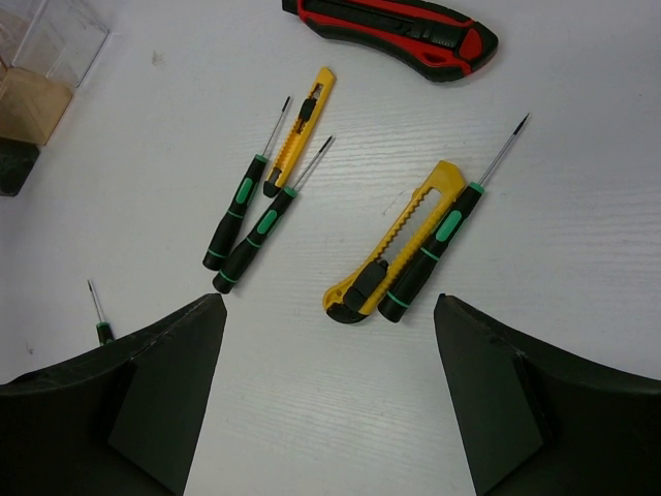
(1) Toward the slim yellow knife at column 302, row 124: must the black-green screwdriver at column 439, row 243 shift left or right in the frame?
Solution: left
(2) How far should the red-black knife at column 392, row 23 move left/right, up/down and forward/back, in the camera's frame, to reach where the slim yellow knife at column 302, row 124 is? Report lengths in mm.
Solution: 60 to the left, 52 down, 42 forward
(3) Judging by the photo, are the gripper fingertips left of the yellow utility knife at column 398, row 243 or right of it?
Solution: left
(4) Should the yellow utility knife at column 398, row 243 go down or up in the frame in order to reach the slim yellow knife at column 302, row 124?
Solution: up
